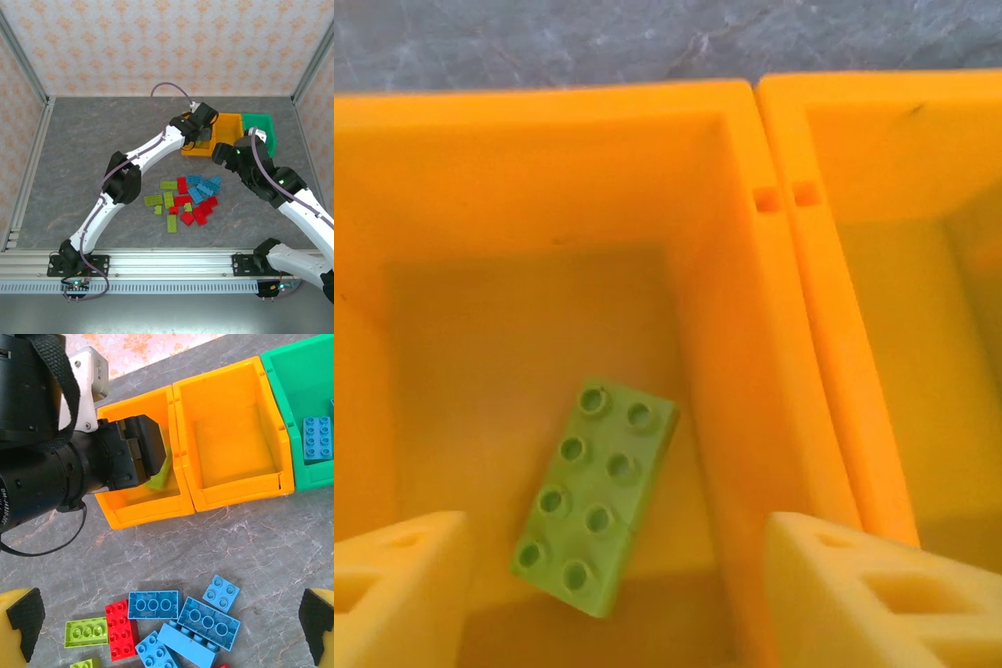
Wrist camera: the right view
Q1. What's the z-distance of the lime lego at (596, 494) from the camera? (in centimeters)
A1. It's roughly 15.9 centimeters from the lens.

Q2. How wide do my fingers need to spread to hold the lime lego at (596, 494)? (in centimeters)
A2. Close to 3.1 centimeters.

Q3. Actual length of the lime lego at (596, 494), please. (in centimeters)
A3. close to 6.2 centimeters

